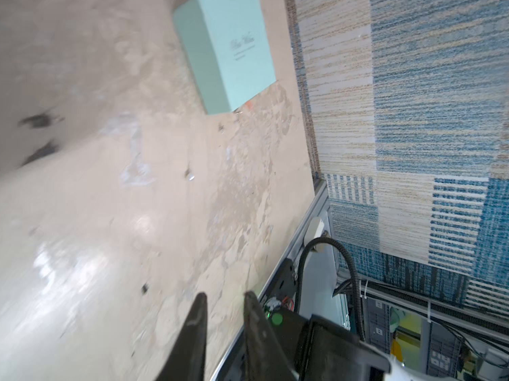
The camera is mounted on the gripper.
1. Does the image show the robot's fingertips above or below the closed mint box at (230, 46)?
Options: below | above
below
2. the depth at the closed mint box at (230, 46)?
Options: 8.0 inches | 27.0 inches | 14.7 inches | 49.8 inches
8.0 inches
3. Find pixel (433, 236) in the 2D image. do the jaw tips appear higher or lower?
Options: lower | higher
lower
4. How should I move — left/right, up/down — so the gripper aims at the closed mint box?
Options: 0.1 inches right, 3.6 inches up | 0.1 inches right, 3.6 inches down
0.1 inches right, 3.6 inches up
